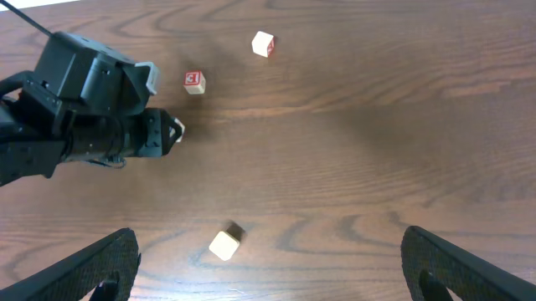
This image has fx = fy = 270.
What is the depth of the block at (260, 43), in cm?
50.1
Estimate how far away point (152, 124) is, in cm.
35.1
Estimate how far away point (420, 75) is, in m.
0.479
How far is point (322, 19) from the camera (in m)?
0.536
